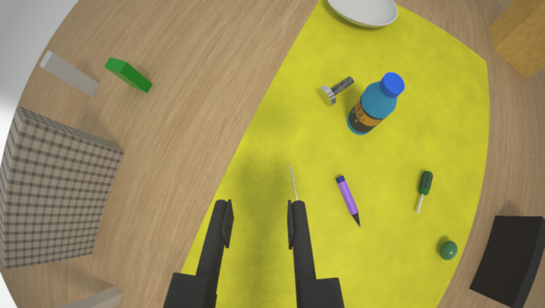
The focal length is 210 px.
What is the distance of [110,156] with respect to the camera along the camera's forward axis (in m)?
1.10

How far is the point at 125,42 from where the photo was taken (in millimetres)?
1433

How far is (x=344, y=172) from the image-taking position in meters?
0.35

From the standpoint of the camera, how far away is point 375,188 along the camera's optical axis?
34.2 cm

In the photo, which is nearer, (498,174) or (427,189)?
(427,189)

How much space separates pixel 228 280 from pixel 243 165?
0.21 meters

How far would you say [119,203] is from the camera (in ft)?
3.79

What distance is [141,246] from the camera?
3.580 feet

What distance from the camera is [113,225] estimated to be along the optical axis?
113.1cm

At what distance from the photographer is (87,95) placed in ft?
4.50

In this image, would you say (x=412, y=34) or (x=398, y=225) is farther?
(x=412, y=34)

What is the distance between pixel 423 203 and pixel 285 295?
0.30 metres

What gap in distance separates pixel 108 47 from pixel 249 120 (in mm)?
1690

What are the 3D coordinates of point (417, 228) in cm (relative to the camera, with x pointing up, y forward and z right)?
(-13.9, 32.0, 27.0)

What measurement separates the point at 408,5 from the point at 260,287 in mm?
2158

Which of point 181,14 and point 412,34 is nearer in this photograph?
point 412,34

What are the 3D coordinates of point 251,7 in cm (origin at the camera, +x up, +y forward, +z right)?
(110.9, 135.5, -15.8)
